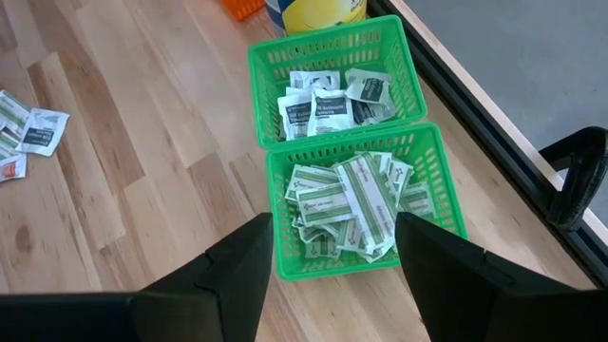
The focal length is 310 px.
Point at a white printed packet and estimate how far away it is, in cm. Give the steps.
Position in the image: (47, 122)
Opposite edges: (34, 152), (51, 111)
Size in pixels = sqrt((51 - 34)^2 + (152 - 111)^2) = 44 px
Physical size ≈ 5.4 cm
Distance from the camera = focal length * physical size / size in pixels = 310 * 5.4 / 44 = 38.0 cm
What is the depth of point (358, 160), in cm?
27.1
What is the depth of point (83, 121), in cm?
37.2
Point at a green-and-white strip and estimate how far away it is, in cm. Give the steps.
Position in the image: (309, 177)
Opposite edges: (302, 166), (312, 188)
Size in pixels = sqrt((312 - 302)^2 + (188 - 166)^2) = 24 px
Physical size ≈ 2.3 cm
Distance from the camera = focal length * physical size / size in pixels = 310 * 2.3 / 24 = 29.7 cm
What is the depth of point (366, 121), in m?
0.318
